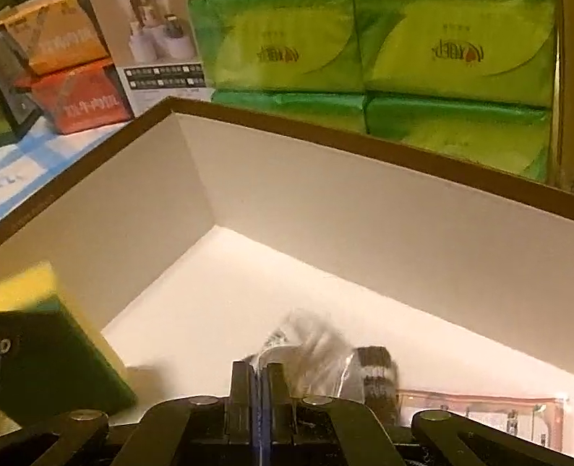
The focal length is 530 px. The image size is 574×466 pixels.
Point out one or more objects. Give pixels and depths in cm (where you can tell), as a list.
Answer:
- thin clear plastic wrapper (308, 347)
- sponge (40, 332): 24.9 cm

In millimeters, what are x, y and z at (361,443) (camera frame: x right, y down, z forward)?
(12, 33, 81)

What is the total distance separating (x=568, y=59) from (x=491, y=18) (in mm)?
53

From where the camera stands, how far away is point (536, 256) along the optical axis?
23.0 centimetres

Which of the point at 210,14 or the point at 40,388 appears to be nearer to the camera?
the point at 40,388

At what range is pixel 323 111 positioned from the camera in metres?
0.393

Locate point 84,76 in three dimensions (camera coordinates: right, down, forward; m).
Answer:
(-0.226, -0.178, 0.566)

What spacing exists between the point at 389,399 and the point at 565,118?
0.662ft

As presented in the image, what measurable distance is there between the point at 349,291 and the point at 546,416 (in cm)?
14.8

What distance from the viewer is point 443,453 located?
0.077 metres

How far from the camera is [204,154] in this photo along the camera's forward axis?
367mm

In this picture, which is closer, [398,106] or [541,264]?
[541,264]

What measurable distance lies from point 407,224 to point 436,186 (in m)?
0.036

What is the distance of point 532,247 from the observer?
23.0 cm

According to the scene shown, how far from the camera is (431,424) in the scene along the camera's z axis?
0.087m

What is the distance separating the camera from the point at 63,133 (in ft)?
2.057

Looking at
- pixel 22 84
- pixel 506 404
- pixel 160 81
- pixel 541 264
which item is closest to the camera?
pixel 541 264

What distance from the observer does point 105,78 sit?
1.860 ft
